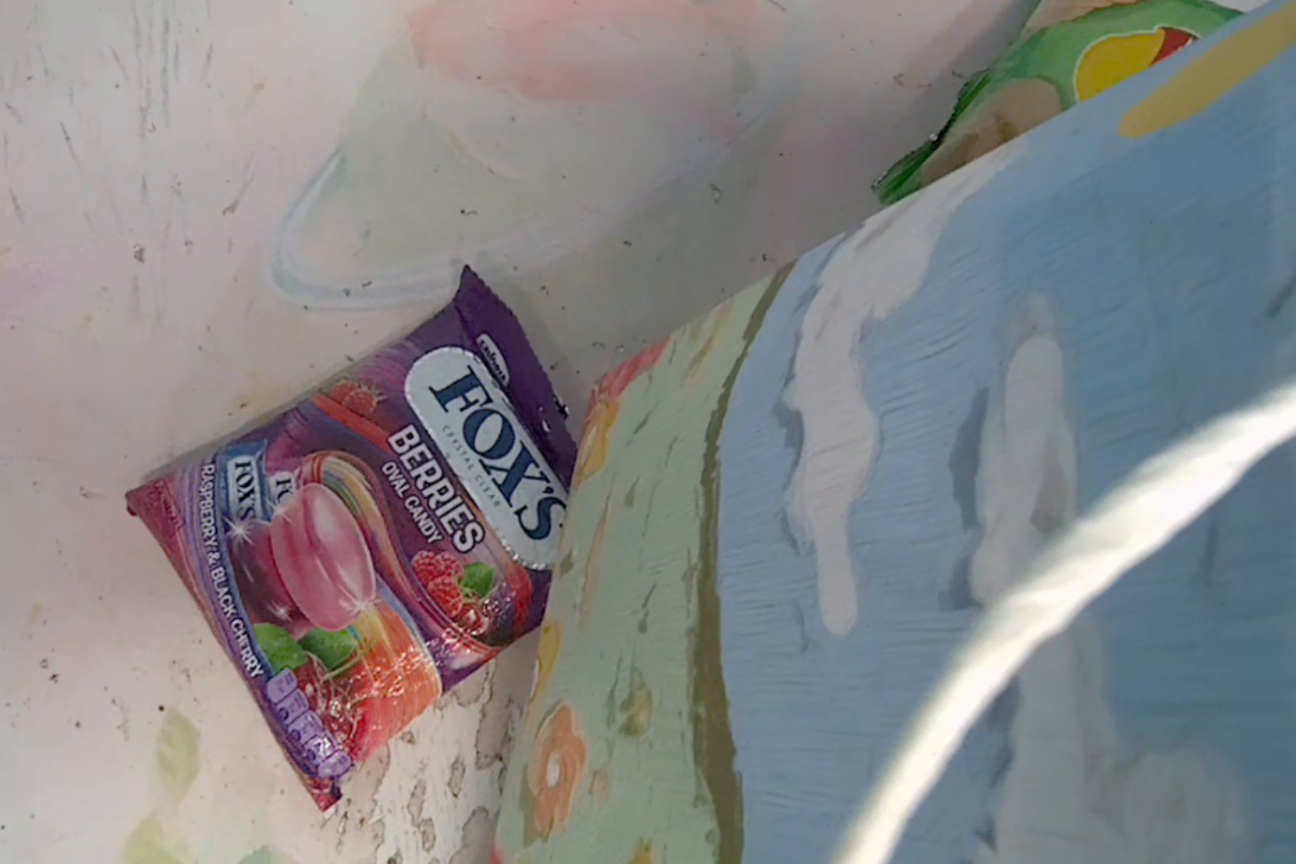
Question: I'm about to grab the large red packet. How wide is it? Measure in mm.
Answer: 145 millimetres

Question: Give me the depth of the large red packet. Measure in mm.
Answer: 341 millimetres

